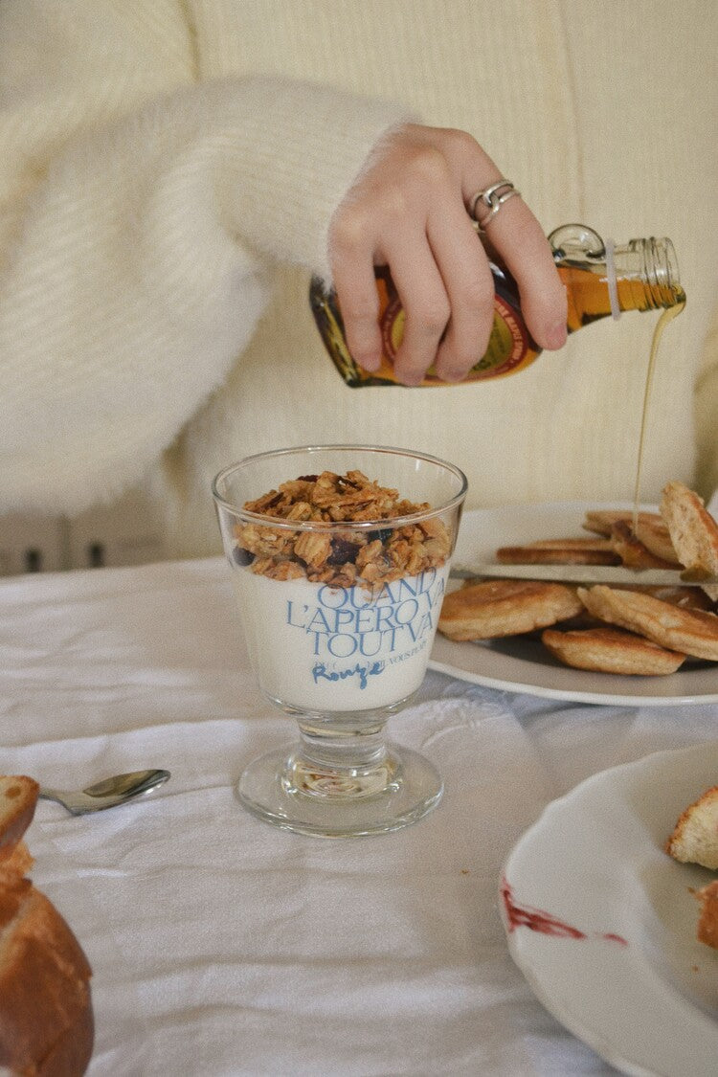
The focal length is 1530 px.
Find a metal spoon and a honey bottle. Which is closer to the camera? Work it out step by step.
Metal spoon: at (106, 792), depth ≈ 51.3 cm
Honey bottle: at (509, 334), depth ≈ 62.7 cm
Depths: 51.3 < 62.7
Closer: metal spoon
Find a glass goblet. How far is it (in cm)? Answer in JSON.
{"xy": [338, 622], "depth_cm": 49.4}
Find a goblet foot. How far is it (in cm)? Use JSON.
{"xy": [339, 793], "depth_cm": 52.3}
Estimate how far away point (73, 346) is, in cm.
71.8
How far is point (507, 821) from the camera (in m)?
0.508
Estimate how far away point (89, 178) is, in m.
0.685
